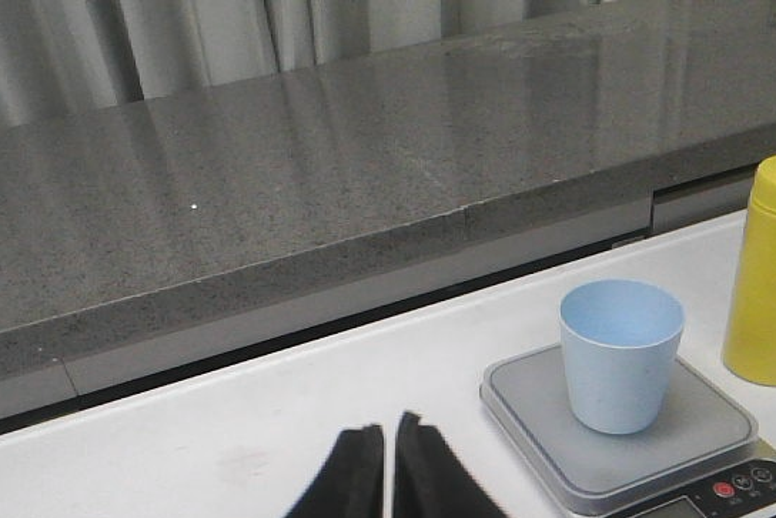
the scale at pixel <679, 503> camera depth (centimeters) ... 43.4
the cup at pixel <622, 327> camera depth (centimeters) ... 47.4
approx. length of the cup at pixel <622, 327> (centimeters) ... 10.1
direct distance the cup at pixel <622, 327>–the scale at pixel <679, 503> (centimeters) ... 11.6
